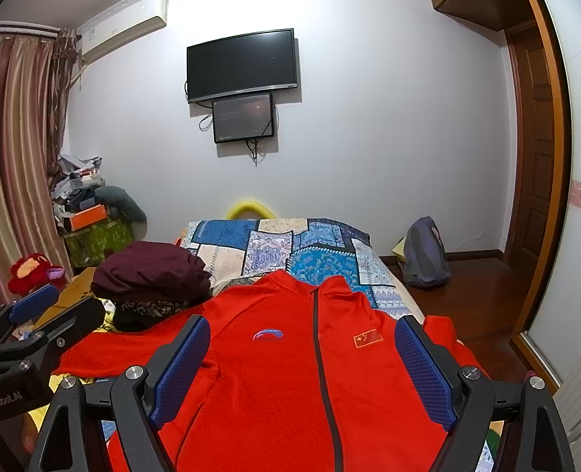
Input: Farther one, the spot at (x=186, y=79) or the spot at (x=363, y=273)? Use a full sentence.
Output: Given the spot at (x=186, y=79) and the spot at (x=363, y=273), the farther one from the lens is the spot at (x=186, y=79).
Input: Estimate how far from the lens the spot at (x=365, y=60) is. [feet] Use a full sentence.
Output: The distance between the lens and the spot at (x=365, y=60) is 4.4 feet.
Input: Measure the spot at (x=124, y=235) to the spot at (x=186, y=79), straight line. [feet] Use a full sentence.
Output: The segment joining the spot at (x=124, y=235) and the spot at (x=186, y=79) has a length of 3.9 feet.
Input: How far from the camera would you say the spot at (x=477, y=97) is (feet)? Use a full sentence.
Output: The z-distance from the camera to the spot at (x=477, y=97) is 4.4 feet.
